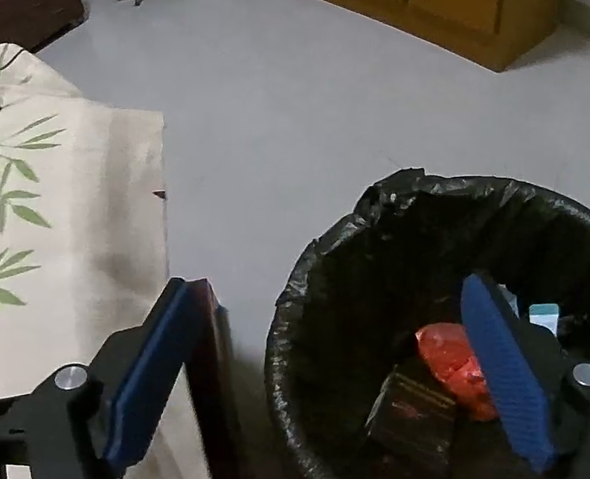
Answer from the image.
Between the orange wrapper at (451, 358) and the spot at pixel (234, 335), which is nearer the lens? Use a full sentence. For the spot at pixel (234, 335) versus the orange wrapper at (451, 358), closer to the camera is the orange wrapper at (451, 358).
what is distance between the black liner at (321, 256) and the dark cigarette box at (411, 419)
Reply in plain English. Straight-line distance, the black liner at (321, 256) to the dark cigarette box at (411, 419): 12.6 cm.
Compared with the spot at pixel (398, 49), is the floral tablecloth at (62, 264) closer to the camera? Yes
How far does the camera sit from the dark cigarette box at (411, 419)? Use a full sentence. The depth of the dark cigarette box at (411, 419) is 28.0 cm.
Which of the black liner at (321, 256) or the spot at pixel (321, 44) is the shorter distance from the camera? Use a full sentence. Between the black liner at (321, 256) and the spot at pixel (321, 44), the lens is nearest to the black liner at (321, 256).
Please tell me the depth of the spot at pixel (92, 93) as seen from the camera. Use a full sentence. In camera coordinates, the spot at pixel (92, 93) has a depth of 139.2 cm.
